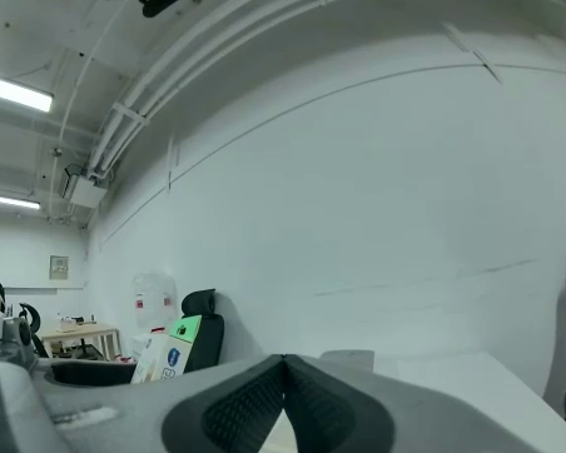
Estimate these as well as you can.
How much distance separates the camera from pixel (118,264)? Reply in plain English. About 2.04 meters.
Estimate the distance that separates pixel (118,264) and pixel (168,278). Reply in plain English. roughly 1.51 meters
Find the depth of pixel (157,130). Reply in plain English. I'd estimate 2.21 meters.
